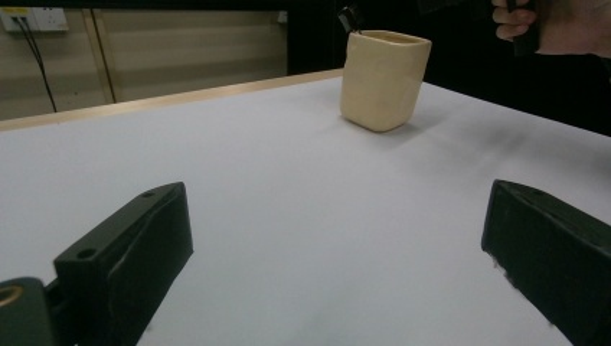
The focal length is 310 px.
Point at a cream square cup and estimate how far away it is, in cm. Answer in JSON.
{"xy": [385, 80], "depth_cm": 35.9}
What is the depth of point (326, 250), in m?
0.221
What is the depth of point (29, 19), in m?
1.031
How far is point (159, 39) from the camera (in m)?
1.349
